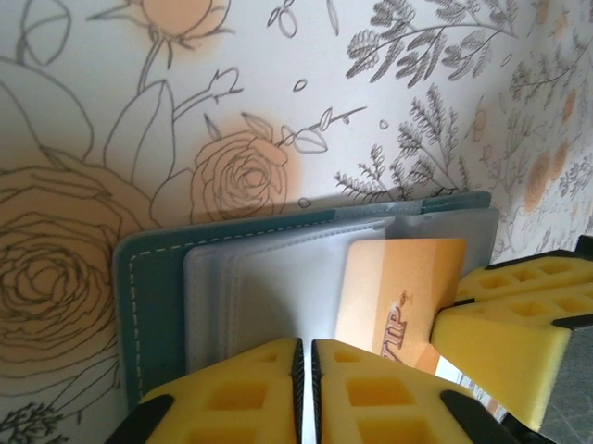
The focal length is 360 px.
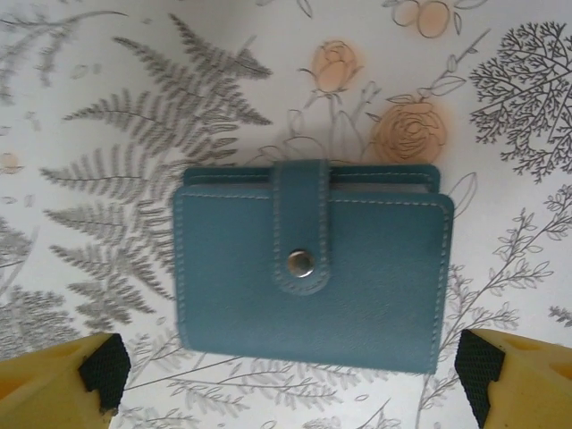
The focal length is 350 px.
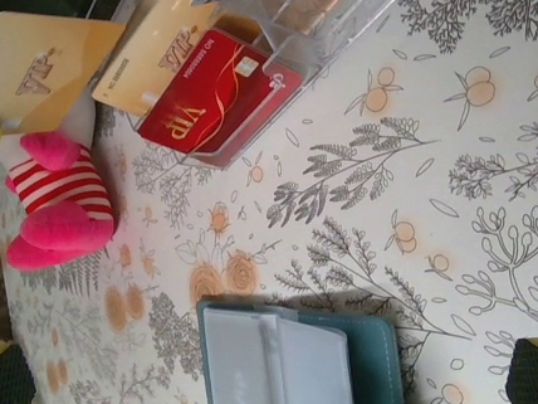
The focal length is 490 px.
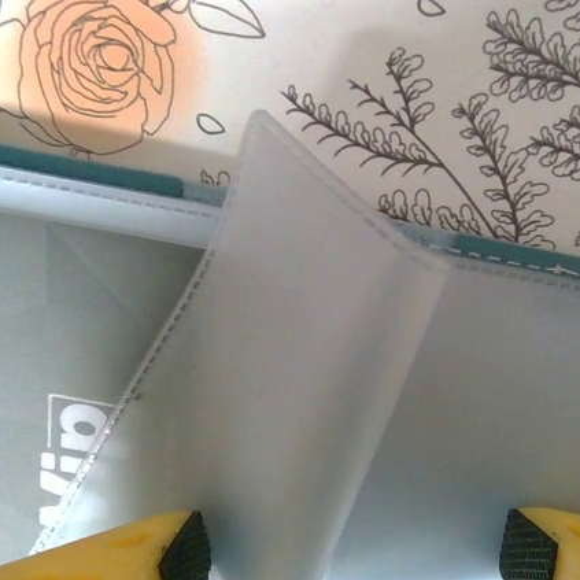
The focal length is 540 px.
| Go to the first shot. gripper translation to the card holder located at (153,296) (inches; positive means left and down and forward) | 1.3, -1.0, -0.4 |
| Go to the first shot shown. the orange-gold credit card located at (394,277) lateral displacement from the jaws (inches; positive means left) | -1.1 |
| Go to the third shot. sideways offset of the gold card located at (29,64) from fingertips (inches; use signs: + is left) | 3.9 |
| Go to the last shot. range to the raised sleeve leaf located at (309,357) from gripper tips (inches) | 1.3 |
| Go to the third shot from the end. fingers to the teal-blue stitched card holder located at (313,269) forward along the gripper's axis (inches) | 1.4 |
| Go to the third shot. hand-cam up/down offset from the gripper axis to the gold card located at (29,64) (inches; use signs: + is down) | -1.1 |
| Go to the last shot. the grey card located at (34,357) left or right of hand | left |
